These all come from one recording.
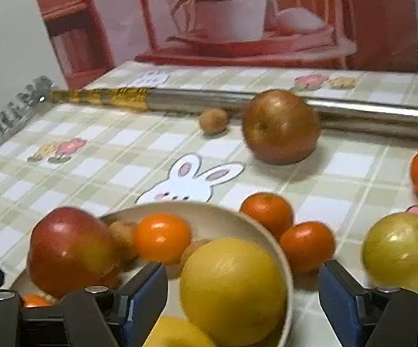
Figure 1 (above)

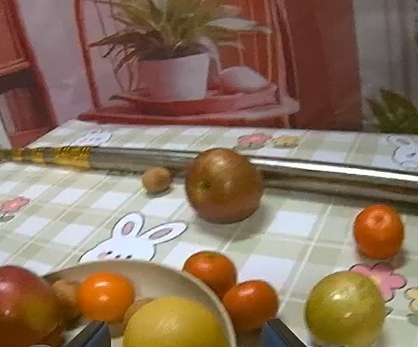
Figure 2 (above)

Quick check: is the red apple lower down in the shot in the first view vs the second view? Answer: No.
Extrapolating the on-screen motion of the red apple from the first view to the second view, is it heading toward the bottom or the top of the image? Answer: The bottom.
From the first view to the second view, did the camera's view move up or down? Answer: Up.
